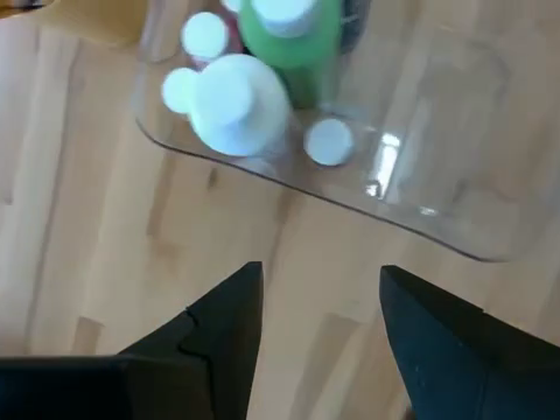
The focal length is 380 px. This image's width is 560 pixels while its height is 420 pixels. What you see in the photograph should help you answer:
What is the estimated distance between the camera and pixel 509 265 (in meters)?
0.318

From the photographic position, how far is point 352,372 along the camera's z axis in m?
0.343

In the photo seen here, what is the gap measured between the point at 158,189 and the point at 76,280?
121 mm

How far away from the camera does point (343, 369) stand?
0.344 m

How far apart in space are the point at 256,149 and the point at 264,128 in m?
0.012

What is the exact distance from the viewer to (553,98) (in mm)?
300

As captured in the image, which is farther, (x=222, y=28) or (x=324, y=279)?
(x=324, y=279)

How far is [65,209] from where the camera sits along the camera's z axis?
0.353 m

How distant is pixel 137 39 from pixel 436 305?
1.113 ft

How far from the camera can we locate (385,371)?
34.0cm

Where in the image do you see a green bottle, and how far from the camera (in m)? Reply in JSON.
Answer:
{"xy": [291, 53], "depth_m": 0.181}

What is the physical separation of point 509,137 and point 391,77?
10.9 cm

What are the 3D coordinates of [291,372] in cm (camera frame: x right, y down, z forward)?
(1.0, 15.2, 34.9)

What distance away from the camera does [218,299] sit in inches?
3.19

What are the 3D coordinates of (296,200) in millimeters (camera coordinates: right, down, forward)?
(15, -9, 331)

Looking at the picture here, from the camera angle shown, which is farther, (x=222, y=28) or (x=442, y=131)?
(x=442, y=131)

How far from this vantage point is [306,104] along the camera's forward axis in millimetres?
290

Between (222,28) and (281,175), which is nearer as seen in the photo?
(222,28)
